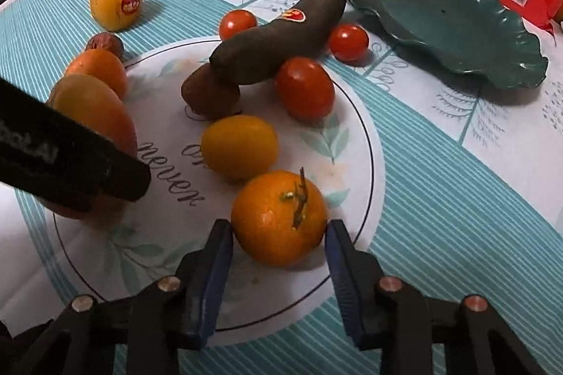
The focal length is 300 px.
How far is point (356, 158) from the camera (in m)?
0.160
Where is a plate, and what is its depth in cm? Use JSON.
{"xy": [429, 7], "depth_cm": 25.4}
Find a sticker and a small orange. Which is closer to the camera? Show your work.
Sticker: pixel (295, 16), depth ≈ 17.7 cm
Small orange: pixel (278, 213), depth ≈ 10.6 cm
Compare the depths: 10.6 < 17.7
Closer: small orange
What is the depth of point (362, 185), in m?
0.151
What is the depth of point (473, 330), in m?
0.051
